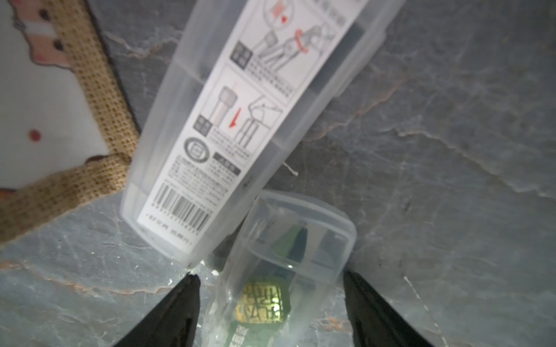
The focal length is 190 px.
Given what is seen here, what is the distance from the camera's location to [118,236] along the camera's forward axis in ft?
0.35

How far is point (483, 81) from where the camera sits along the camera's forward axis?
0.06m

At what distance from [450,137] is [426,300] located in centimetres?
7.5

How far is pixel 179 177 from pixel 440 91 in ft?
0.31

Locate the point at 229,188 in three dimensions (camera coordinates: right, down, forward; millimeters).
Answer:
(-15, 5, 67)

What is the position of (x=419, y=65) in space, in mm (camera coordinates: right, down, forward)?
(49, -33, 64)

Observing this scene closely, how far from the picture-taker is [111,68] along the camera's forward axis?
3.08 inches

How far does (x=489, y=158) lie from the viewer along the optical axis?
0.233ft

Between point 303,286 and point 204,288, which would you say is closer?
point 303,286

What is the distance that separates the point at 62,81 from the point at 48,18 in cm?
2.0

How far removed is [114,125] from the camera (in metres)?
0.08

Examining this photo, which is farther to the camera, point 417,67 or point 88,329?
point 88,329

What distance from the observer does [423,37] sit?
0.203 feet

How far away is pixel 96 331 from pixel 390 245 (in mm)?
203

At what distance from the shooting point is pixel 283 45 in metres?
0.05

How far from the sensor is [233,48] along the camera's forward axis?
0.174 ft

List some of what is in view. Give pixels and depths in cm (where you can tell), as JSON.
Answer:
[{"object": "bag", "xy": [45, 105], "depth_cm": 6.9}, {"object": "clear compass set case", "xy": [288, 255]}]

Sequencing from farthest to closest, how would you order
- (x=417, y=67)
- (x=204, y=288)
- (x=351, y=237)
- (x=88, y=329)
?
(x=88, y=329) > (x=204, y=288) > (x=351, y=237) > (x=417, y=67)
